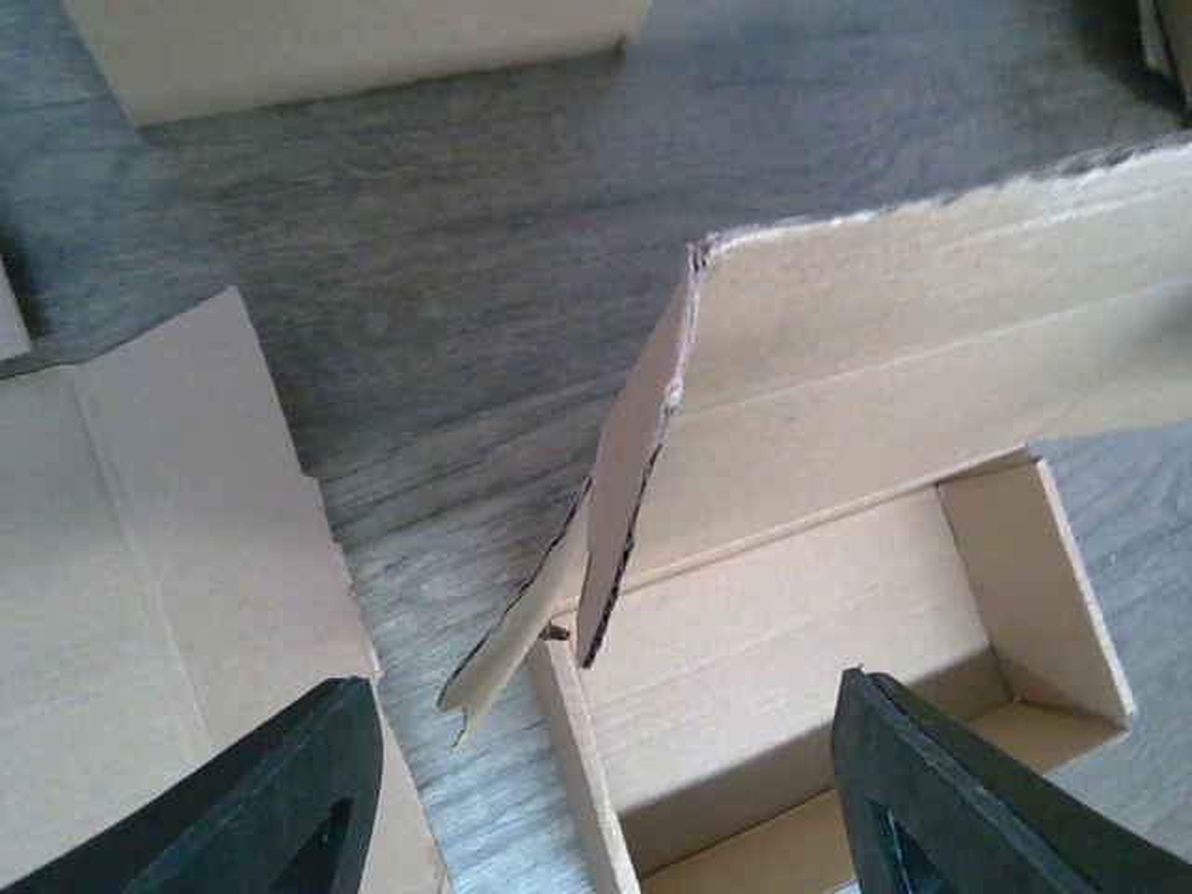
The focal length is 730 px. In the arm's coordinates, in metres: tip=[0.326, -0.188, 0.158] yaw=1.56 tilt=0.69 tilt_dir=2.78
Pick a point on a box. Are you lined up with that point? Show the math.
Box: pixel (176, 587)
Where the gripper would land if lowered vertically: (483, 655)
Offset right in the picture ≈ -0.089 m
Offset up in the picture ≈ 0.022 m
Picture right, in the arm's axes = (cos(yaw), sin(yaw)) = (cos(1.56), sin(1.56)) = (0.011, 1.000)
Picture up, in the arm's axes = (-sin(yaw), cos(yaw)) = (-1.000, 0.011)
Move = offset right * picture right + offset up * picture up = -0.089 * (0.011, 1.000) + 0.022 * (-1.000, 0.011) = (-0.023, -0.089) m
Goal = tip + move = (0.326, -0.188) + (-0.023, -0.089) = (0.303, -0.277) m
Distance to move = sqrt((-0.023)^2 + (-0.089)^2) = 0.092 m
Lined up (within 0.02 m)? 0.092 >= 0.02, so no
